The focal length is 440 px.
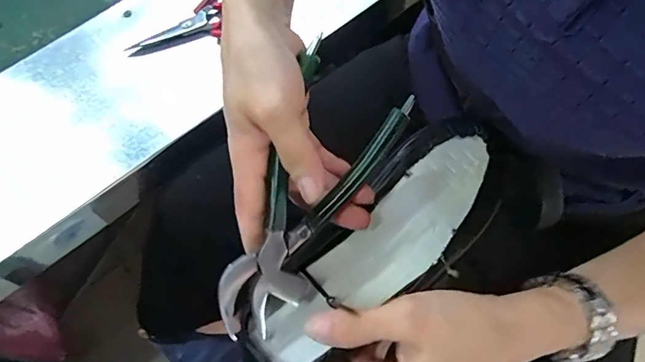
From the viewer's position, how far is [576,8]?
0.629 ft

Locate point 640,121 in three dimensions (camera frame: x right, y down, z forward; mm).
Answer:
(145, -27, 200)

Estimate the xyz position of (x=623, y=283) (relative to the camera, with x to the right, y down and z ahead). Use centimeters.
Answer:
(17.4, 5.9, 25.4)

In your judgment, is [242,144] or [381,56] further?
[381,56]

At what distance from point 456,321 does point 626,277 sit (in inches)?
4.44

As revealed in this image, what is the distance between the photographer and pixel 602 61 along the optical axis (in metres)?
0.19

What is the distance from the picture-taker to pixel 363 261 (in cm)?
30.4

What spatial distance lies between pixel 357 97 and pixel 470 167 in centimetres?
24.9

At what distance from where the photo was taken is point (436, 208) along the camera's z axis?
0.31 m

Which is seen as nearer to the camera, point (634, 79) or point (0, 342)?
point (634, 79)

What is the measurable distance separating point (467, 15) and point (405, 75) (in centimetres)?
32.2

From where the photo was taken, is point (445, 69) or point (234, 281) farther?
point (445, 69)

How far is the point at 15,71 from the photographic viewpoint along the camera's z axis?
1.811 ft

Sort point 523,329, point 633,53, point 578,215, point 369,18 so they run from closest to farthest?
point 633,53
point 523,329
point 578,215
point 369,18

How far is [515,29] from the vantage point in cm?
21.7

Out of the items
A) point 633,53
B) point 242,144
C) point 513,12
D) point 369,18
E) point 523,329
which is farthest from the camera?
point 369,18

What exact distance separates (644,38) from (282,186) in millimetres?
194

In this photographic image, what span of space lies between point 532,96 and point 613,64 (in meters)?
0.06

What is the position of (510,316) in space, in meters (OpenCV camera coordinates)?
(0.100, 0.072, 0.233)

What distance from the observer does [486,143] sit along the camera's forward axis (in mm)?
349

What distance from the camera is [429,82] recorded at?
46.2 cm

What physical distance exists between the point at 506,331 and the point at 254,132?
0.575 ft

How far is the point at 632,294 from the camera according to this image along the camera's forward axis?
24.4cm
